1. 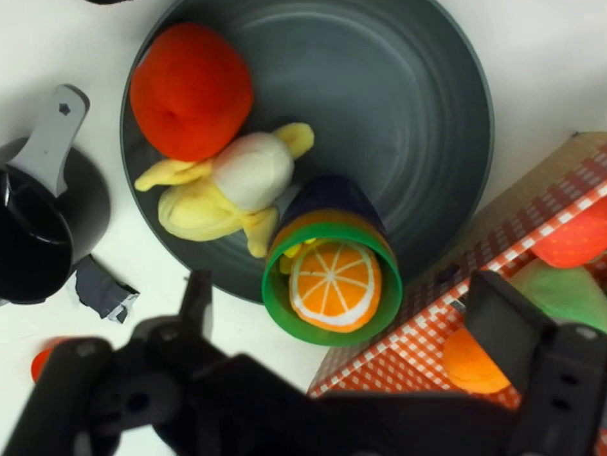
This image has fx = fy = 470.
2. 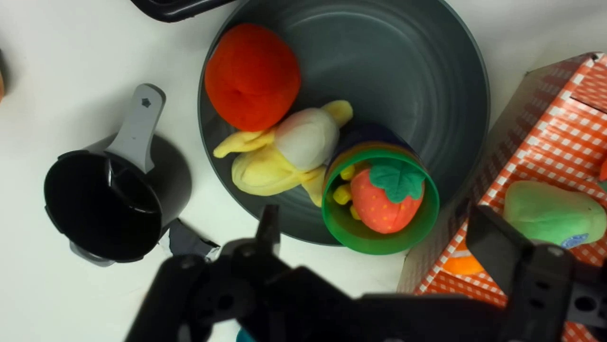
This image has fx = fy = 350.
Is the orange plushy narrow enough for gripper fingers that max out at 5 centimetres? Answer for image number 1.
nope

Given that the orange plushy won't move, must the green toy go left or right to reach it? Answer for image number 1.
left

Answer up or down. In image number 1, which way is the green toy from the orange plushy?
down

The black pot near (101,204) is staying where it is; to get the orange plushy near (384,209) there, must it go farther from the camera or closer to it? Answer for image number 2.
farther

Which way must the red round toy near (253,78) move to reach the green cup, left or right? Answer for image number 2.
right

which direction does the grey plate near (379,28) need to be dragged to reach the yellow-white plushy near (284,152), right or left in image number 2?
left

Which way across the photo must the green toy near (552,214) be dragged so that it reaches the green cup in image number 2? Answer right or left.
left

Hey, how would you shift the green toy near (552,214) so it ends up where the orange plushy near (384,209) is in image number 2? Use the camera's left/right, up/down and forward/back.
14.9 centimetres left, 0.9 centimetres up and 5.5 centimetres back

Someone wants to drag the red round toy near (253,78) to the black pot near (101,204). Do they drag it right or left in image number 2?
left

